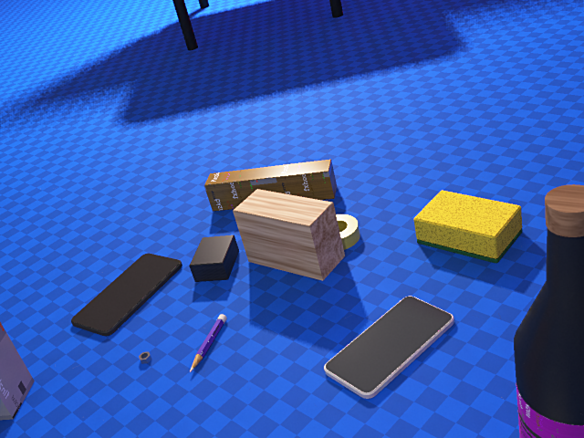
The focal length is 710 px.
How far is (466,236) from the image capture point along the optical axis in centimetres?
85.2

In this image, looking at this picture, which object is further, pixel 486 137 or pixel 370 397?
pixel 486 137

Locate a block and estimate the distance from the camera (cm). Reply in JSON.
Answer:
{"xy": [290, 233], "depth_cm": 87.5}

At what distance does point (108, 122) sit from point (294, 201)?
2.462ft

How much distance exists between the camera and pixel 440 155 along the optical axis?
3.576 feet

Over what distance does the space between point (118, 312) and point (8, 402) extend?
0.175 metres

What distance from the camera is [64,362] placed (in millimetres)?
868

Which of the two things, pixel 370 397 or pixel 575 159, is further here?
pixel 575 159

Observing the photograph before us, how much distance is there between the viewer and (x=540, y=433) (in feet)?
1.584

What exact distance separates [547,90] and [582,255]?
0.856 m

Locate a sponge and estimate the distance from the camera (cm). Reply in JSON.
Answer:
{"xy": [469, 225], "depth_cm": 85.4}

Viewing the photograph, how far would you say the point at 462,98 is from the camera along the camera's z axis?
4.070 feet

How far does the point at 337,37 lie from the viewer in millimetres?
1648

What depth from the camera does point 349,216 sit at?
3.171 ft

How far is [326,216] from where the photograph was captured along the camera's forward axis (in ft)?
2.863

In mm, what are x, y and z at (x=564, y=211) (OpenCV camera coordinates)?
(154, -4, 401)

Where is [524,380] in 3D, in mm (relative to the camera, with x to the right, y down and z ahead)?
(155, 107, 471)

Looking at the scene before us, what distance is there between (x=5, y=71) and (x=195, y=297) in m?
1.404

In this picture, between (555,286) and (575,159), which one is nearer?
(555,286)
